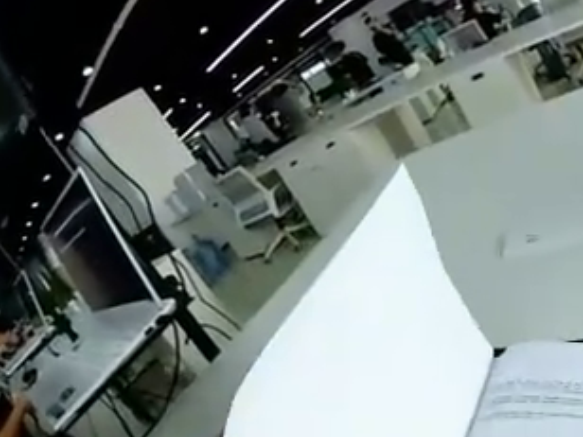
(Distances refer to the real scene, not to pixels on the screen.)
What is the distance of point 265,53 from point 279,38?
31.9 centimetres

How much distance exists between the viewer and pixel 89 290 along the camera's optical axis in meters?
0.701

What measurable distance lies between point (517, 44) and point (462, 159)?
169.9cm

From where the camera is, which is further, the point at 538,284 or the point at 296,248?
the point at 296,248

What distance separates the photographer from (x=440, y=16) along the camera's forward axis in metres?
4.337

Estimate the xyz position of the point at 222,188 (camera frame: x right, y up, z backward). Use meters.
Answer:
(-0.612, 0.277, -3.554)

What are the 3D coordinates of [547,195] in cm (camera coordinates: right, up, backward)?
(35.9, 4.4, -47.3)

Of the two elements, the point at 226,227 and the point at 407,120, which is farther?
the point at 226,227

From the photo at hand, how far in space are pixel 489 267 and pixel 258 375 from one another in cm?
38.7

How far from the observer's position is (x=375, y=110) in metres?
2.658

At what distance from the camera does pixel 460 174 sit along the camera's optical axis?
73.8 cm

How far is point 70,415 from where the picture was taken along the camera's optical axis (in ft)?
1.332

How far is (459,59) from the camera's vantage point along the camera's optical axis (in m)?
2.567

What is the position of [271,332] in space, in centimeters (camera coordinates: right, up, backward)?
(-2.9, -17.7, -60.8)

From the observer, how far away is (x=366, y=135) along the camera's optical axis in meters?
2.764

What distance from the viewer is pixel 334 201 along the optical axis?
2.938 metres

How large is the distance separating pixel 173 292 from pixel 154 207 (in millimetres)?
3906

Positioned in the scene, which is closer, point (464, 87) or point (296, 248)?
point (464, 87)

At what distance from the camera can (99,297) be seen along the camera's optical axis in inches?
27.05

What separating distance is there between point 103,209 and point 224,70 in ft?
18.004

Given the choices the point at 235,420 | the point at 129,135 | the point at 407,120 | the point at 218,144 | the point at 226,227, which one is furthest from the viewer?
the point at 218,144

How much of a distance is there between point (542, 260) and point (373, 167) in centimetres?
236.1

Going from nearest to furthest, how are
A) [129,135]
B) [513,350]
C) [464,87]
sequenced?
[513,350] < [464,87] < [129,135]
